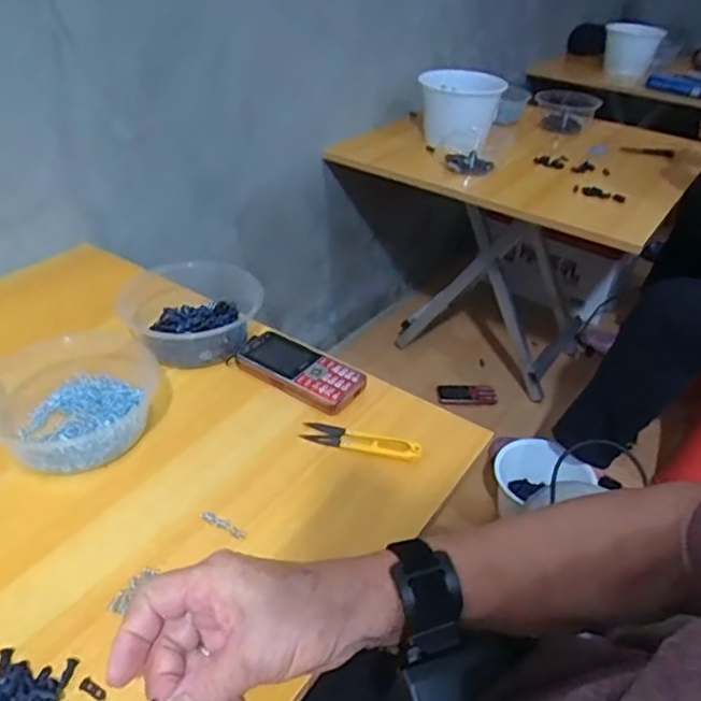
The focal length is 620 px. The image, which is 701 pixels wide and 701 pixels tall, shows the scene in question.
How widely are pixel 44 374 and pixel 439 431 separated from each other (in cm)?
39.2

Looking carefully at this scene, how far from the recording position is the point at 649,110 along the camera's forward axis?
1.693m

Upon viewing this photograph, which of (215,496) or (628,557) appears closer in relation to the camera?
(628,557)

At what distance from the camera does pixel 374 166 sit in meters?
1.136

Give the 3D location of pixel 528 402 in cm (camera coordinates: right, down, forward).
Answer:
(40.5, 11.9, 140.4)

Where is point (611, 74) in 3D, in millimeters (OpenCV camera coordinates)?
(729, -771, 1724)

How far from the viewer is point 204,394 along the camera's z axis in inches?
23.67

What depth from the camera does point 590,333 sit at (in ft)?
5.099

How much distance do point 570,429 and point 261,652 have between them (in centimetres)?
82.3

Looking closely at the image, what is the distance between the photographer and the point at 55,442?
0.518 metres

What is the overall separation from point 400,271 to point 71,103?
1.048 metres

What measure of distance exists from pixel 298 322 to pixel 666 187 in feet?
2.551

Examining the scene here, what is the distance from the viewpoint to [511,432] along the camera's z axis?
1.382 m

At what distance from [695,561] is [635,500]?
0.152 feet

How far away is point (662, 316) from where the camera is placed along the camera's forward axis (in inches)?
34.37

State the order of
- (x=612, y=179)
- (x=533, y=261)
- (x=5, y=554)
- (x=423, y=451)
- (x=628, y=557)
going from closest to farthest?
(x=628, y=557)
(x=5, y=554)
(x=423, y=451)
(x=612, y=179)
(x=533, y=261)

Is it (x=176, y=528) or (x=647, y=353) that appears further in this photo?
(x=647, y=353)

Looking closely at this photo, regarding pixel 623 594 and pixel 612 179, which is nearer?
pixel 623 594

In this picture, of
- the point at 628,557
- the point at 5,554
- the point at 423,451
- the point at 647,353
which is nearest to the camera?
the point at 628,557

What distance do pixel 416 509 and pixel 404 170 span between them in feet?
2.518

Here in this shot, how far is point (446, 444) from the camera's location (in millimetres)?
568

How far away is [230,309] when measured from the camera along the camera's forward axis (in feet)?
2.268

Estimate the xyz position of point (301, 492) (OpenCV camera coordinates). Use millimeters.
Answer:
(-39, 115, 498)
